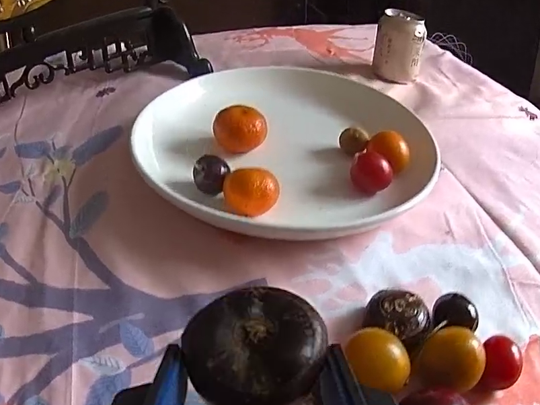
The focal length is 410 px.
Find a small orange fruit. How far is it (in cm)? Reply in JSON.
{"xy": [239, 126], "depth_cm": 32.6}
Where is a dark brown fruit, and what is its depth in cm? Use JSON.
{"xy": [253, 348], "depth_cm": 11.1}
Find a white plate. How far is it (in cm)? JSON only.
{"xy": [306, 105], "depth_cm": 40.9}
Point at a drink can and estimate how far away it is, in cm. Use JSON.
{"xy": [399, 35], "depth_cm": 44.3}
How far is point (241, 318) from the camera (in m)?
0.116
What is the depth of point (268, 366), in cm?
10.7
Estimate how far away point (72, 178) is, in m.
0.330
